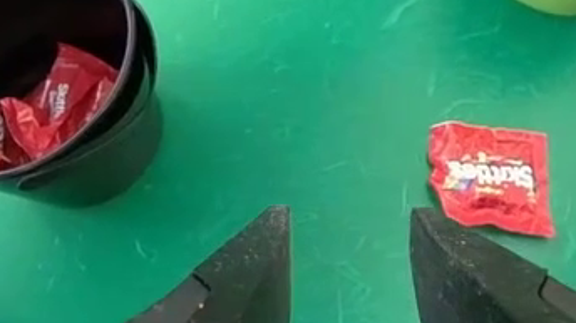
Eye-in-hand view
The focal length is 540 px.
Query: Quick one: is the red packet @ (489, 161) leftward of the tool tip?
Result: no
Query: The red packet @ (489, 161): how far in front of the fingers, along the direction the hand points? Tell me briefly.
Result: Looks like 9.2 in.
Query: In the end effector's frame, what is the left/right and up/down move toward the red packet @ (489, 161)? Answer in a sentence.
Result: Go 4.4 in to the right and 3.2 in down.
